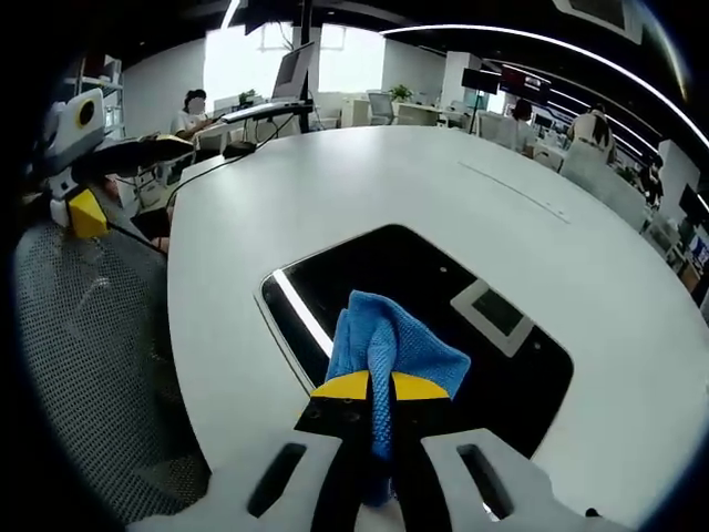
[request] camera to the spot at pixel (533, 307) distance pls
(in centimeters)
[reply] Estimated at 17.0 centimeters.
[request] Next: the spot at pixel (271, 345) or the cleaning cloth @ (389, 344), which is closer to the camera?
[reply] The cleaning cloth @ (389, 344) is nearer the lens.
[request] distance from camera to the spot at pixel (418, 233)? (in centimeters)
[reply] It's roughly 24.2 centimeters from the lens.
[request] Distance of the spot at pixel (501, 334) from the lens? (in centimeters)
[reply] Depth: 14.6 centimeters.
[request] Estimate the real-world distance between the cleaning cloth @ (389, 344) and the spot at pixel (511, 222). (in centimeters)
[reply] Close to 27.6 centimeters.
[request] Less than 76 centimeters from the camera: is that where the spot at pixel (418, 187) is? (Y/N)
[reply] Y
